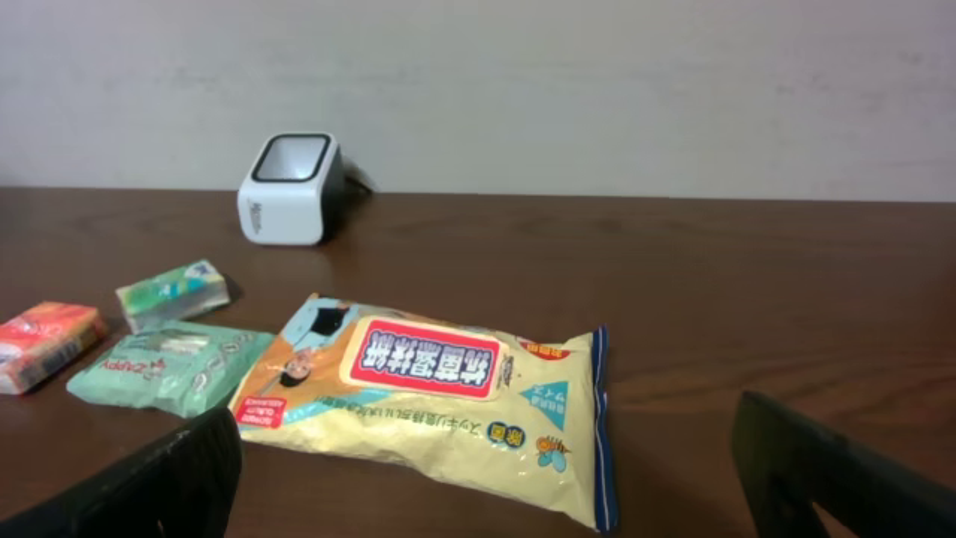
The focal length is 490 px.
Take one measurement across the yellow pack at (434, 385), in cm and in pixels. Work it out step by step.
Real size ≈ 19.9 cm
Endpoints: (271, 344), (604, 429)
Size in pixels = sqrt((604 - 271)^2 + (429 - 344)^2) = 344 px
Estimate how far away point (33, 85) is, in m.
0.582
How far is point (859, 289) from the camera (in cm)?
40.8
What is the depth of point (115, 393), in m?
0.302
